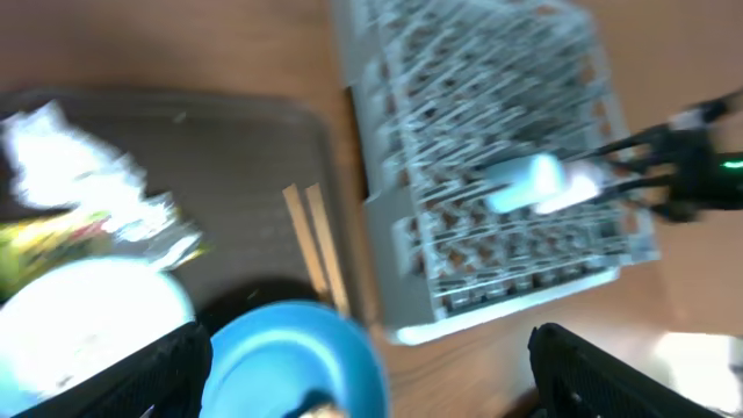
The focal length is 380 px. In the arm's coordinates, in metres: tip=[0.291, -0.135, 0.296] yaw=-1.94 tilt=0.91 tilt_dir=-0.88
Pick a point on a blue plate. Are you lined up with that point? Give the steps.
Blue plate: pixel (295, 361)
Where the gripper would land if lowered straight down: (194, 329)
Error right in the picture ≈ 0.096 m
Error up in the picture ≈ -0.029 m
Picture right, in the arm's axes = (cos(yaw), sin(yaw)) = (cos(-1.94), sin(-1.94)) = (-0.361, -0.933)
Picture up, in the arm's axes = (-sin(yaw), cos(yaw)) = (0.933, -0.361)
Move = error right × picture right + error up × picture up = 0.096 × (-0.361, -0.933) + (-0.029) × (0.933, -0.361) = (-0.062, -0.079) m
Target = tip + move = (0.291, -0.135) + (-0.062, -0.079) = (0.229, -0.214) m
Length of the move = √((-0.062)² + (-0.079)²) = 0.100 m
Lined up (within 0.02 m)? 0.100 ≥ 0.02, so no
